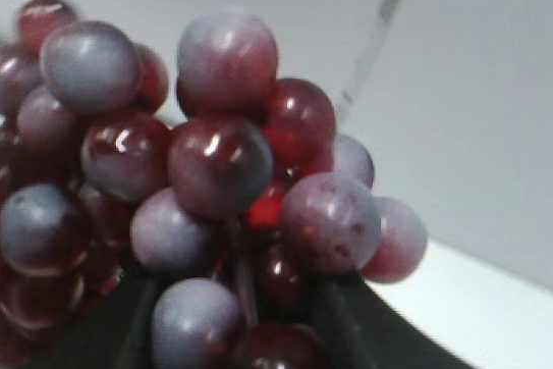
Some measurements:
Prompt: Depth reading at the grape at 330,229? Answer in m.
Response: approx. 0.094 m

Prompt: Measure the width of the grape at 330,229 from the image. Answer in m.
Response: approx. 0.019 m

